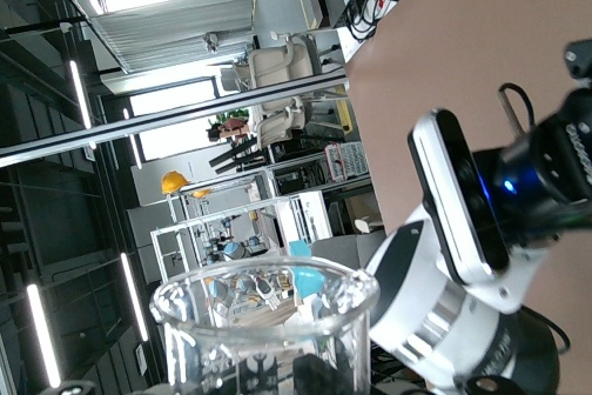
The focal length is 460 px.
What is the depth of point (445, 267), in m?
0.257
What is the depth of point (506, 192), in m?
0.240
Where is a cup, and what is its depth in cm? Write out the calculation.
Position in the image: (268, 365)
Opposite edges: (168, 362), (368, 362)
Span in the image = 368 - 168 = 200 px
True span ≈ 4.7 cm
Depth = focal length * true span / span in the image = 460 * 4.7 / 200 = 10.8 cm
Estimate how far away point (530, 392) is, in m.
0.257
